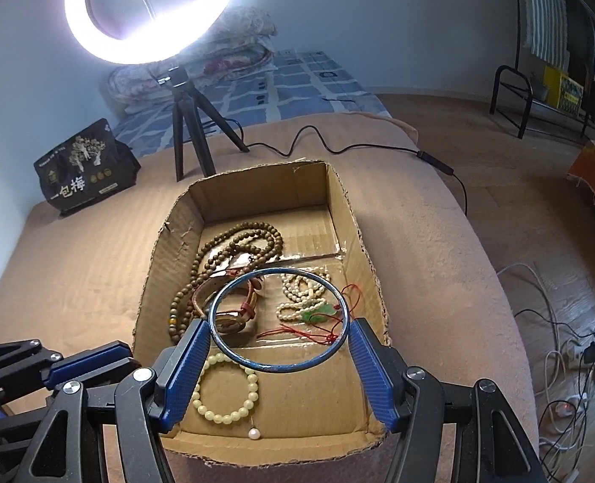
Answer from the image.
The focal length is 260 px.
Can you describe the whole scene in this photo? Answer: An open cardboard box holding beaded jewelry sits on a soft, tan-covered surface in a room, with a gripper holding a blue ring-shaped bangle over it. A lit ring light on a stand and a black printed bag are behind the box. Cables lie on the wooden floor to the right.
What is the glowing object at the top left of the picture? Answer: It is a ring light.
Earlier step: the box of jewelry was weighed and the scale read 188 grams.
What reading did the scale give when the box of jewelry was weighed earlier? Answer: The scale read 188 grams.
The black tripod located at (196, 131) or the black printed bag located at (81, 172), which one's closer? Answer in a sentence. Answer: The black tripod is closer to the camera.
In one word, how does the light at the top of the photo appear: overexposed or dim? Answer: Overexposed
